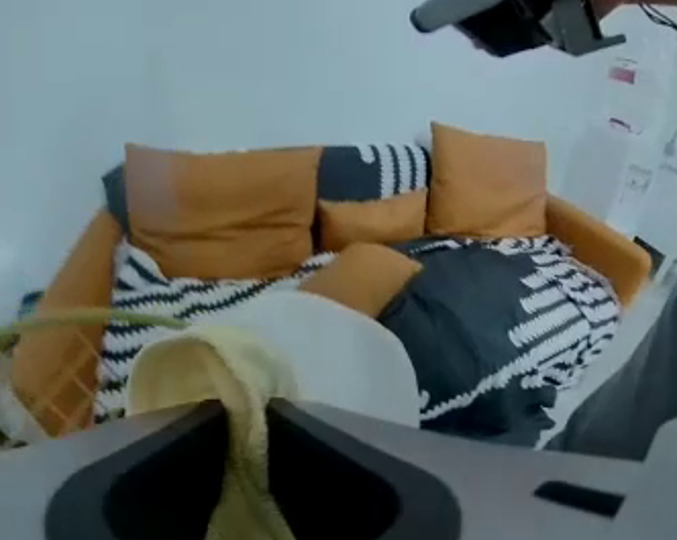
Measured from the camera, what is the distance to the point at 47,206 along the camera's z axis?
0.670m

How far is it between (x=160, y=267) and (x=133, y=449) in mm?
760

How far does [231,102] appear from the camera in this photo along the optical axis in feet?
2.534

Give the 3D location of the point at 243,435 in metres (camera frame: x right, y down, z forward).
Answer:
(-0.031, 0.060, 0.101)

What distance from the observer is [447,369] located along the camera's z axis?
0.693m

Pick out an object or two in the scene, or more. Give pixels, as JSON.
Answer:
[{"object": "seat", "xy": [359, 343]}, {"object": "cloth", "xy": [253, 538]}]

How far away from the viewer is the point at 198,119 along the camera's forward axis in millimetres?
755

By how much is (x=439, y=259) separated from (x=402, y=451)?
0.962 m

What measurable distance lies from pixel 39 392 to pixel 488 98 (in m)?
1.594

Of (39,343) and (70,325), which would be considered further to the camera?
(70,325)

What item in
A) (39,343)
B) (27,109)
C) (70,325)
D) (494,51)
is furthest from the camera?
(27,109)

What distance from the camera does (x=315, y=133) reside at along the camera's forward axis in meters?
0.932

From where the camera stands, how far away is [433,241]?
104.4 cm

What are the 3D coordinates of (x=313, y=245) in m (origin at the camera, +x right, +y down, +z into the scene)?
(-0.075, -0.074, 0.935)

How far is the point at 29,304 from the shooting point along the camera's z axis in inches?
27.05

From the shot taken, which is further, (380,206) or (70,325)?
(380,206)

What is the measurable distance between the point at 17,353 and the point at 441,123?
1.380 metres

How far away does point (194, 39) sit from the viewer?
63.2 cm
